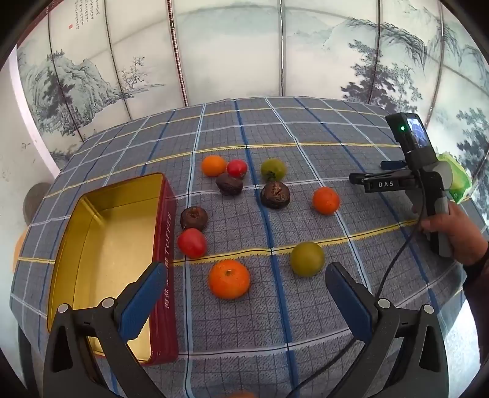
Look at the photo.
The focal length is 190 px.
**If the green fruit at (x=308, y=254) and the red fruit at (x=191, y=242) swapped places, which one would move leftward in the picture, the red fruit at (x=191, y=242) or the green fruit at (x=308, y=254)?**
the green fruit

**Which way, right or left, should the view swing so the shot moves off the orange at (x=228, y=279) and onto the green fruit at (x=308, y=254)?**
right

